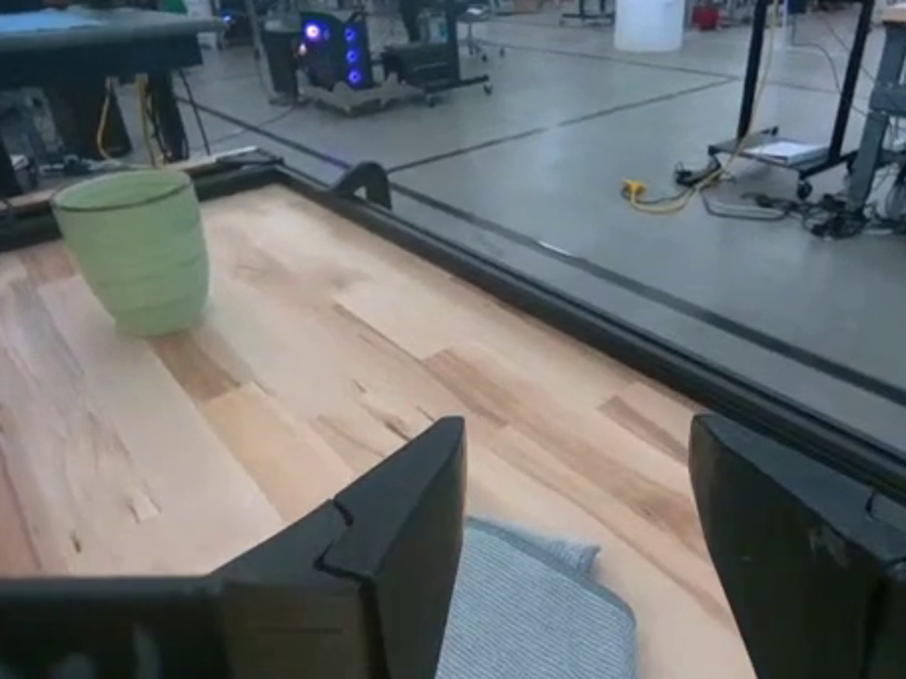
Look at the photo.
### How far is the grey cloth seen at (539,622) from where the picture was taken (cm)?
26

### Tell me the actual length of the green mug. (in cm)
12

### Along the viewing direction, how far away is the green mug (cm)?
42

